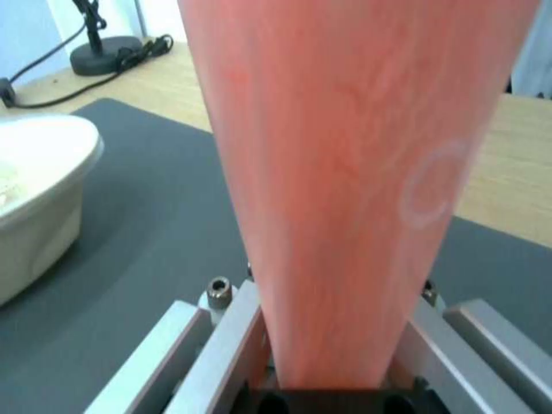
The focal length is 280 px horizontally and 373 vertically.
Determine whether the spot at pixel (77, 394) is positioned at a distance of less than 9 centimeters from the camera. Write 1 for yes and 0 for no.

0

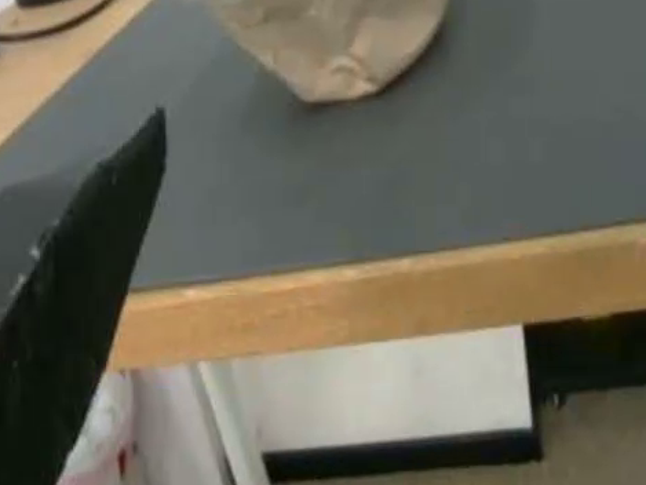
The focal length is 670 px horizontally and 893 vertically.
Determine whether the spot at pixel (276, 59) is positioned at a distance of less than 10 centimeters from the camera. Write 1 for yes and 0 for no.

0

